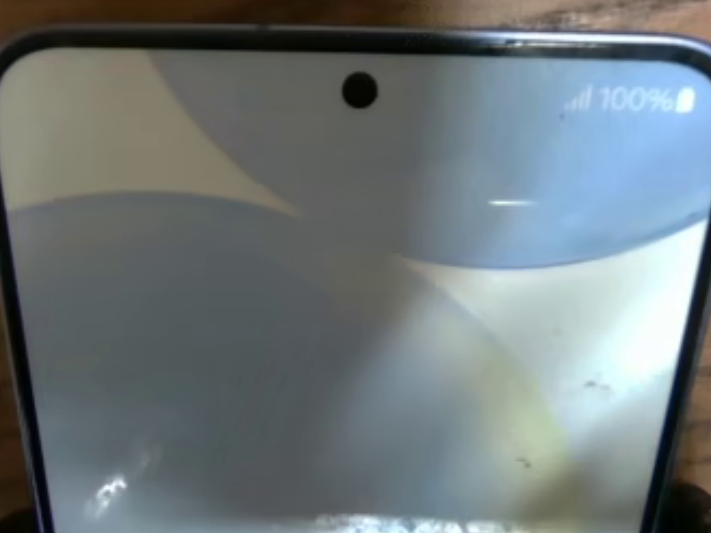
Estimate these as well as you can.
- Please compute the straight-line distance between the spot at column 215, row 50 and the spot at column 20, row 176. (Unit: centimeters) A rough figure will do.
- 2 centimeters
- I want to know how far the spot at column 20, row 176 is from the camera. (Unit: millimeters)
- 70 millimeters
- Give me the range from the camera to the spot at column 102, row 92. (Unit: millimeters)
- 68 millimeters
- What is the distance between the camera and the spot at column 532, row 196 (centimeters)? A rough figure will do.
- 7 centimeters
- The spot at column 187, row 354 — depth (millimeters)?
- 77 millimeters
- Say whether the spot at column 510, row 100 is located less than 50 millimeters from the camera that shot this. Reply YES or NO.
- NO
